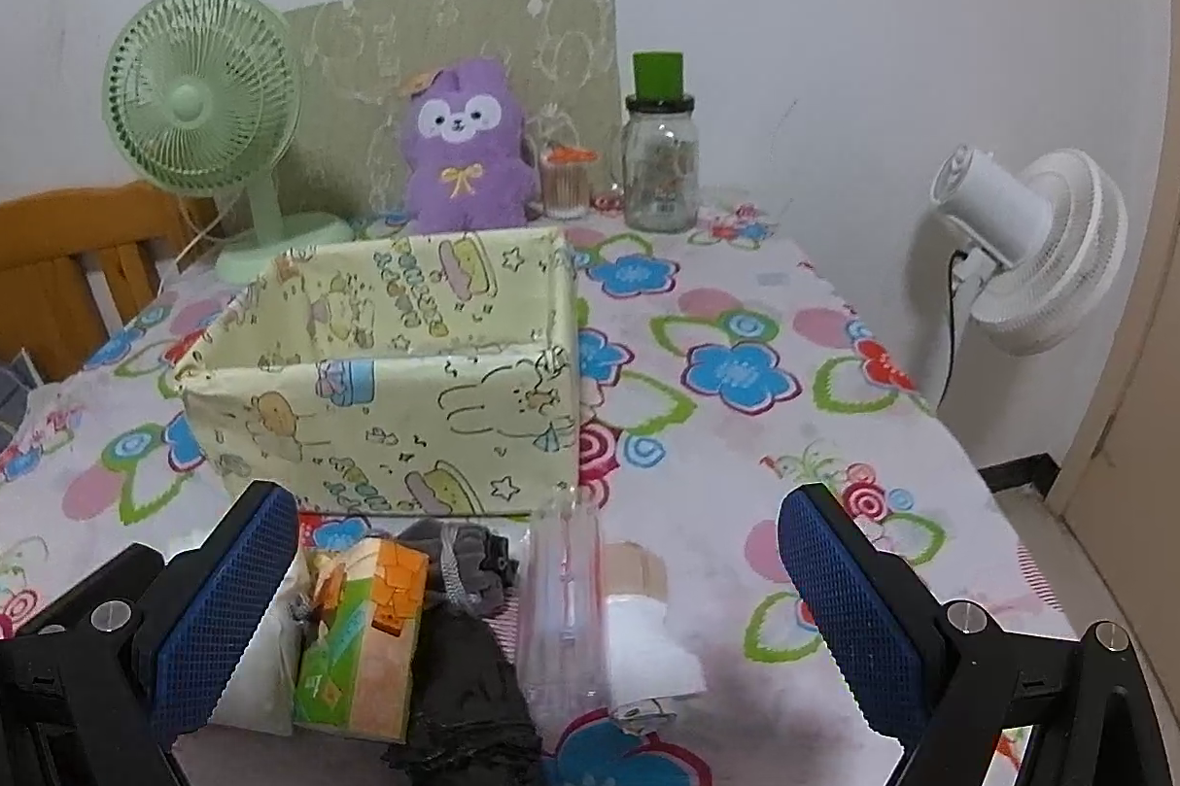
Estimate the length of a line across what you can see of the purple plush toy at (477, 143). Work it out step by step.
Physical size ≈ 13.5 cm
Edges: (402, 150), (524, 140)
Size in the image = sqrt((524 - 402)^2 + (150 - 140)^2) = 122 px
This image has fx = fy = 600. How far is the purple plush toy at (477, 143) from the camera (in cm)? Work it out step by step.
Depth = focal length * physical size / size in the image = 600 * 13.5 / 122 = 66.4 cm
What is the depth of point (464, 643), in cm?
20.6
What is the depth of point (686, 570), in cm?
25.5
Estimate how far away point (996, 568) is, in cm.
21.5
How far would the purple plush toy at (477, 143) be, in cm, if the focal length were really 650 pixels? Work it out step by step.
Depth = focal length * physical size / size in the image = 650 * 13.5 / 122 = 71.9 cm
